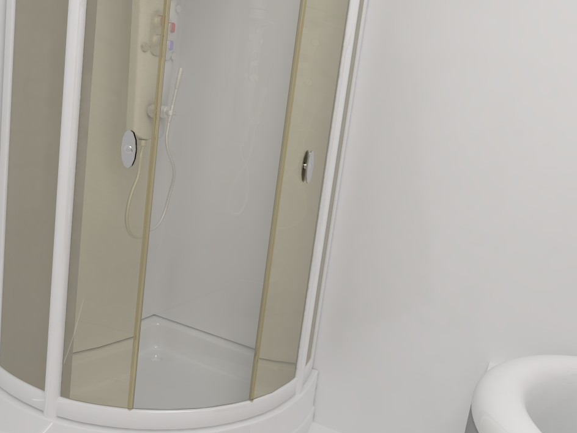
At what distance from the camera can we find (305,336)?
6.70 feet

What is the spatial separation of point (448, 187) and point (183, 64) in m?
1.29

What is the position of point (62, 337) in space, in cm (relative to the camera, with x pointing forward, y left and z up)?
(169, 70, -38)

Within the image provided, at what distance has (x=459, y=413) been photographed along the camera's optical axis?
6.78 feet

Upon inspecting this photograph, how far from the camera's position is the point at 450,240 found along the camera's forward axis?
202cm

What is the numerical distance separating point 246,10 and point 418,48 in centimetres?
76

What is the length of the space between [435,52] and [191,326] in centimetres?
161

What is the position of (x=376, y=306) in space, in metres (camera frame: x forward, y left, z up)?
(2.17, -0.35, -0.36)

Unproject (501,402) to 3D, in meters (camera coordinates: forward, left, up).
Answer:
(1.34, -0.53, -0.46)

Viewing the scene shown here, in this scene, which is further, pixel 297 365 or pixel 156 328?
pixel 156 328

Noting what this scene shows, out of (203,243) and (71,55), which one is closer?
(71,55)

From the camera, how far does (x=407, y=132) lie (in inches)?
80.5

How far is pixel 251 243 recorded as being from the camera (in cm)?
238

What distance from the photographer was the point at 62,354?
1705mm

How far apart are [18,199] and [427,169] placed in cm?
141

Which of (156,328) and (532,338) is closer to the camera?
(532,338)

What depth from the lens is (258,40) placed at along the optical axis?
7.45 feet

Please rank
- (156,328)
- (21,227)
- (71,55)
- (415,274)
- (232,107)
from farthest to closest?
1. (156,328)
2. (232,107)
3. (415,274)
4. (21,227)
5. (71,55)

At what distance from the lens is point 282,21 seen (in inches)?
87.1

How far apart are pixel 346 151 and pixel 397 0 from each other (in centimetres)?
59

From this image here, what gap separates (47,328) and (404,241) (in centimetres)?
129

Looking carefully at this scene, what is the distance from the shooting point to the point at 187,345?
2534mm

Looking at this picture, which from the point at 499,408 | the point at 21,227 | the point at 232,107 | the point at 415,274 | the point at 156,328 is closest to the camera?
the point at 499,408
